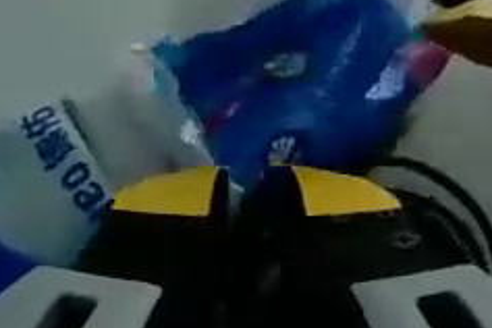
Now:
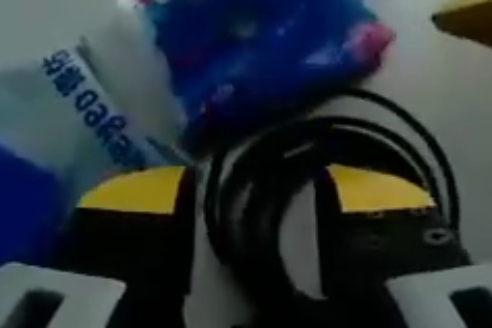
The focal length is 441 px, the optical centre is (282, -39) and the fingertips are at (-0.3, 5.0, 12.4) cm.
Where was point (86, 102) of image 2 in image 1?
[75, 179]
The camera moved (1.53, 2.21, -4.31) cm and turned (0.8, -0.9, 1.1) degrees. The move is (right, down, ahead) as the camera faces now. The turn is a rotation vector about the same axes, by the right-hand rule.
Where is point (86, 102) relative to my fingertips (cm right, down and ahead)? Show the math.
Same point in image 1: (75, 179)
Lens distortion: too large to triangulate
Depth ≈ 19.2 cm
Right of the camera ≈ -9.6 cm
Down from the camera ≈ 6.9 cm
Offset = (right, down, depth) − fingertips = (-9.6, 6.9, 19.2) − (-0.3, 5.0, 12.4) = (-9.3, 1.9, 6.8) cm
If I closed now, would that point be between the fingertips? no
